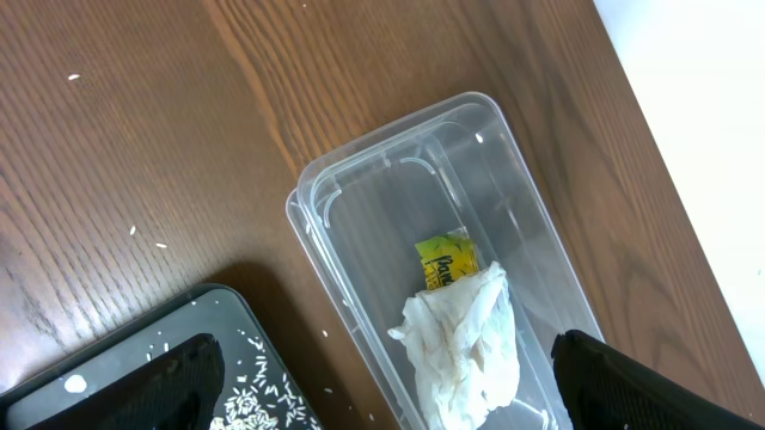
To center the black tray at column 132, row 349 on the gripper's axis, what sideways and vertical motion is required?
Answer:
The gripper should go 6.9 in left and 5.1 in down.
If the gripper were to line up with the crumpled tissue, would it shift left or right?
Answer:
It's right for the crumpled tissue.
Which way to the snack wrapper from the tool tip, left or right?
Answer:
Right, no doubt.
